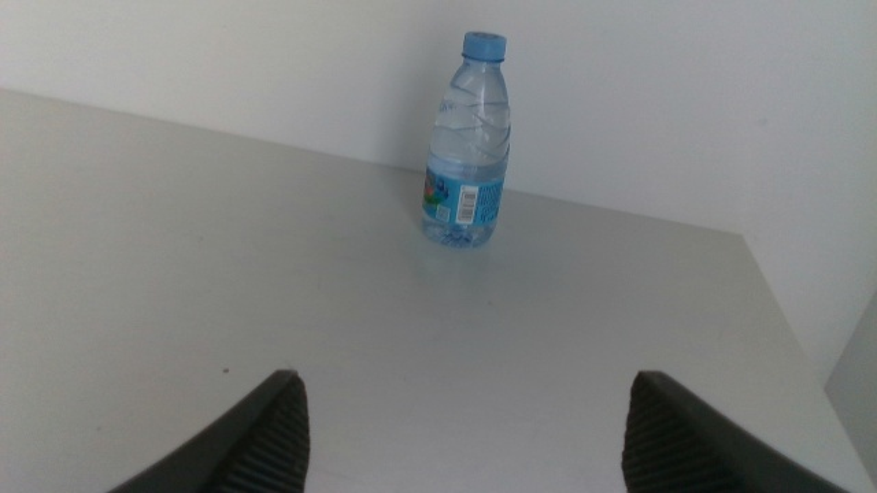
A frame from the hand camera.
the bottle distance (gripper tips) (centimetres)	38
